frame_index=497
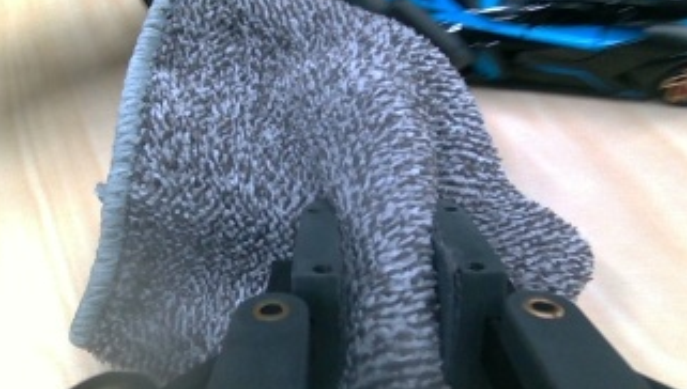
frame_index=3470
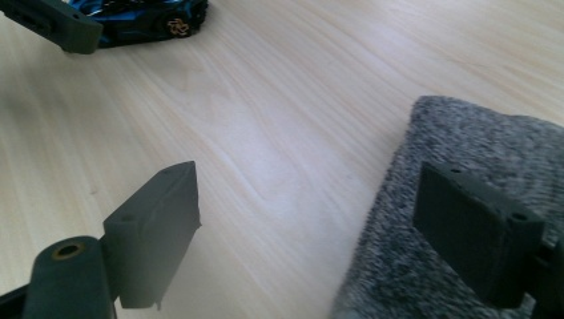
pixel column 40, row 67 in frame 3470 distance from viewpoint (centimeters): 25.6
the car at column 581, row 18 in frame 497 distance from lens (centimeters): 16.6
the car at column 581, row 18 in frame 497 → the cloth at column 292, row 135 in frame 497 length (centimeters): 11.9
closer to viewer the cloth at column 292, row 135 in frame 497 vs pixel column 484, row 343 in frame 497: pixel column 484, row 343 in frame 497
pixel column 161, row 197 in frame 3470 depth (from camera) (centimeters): 7.5
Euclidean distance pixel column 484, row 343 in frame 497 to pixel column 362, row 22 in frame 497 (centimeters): 9.1
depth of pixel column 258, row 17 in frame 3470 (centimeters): 26.1
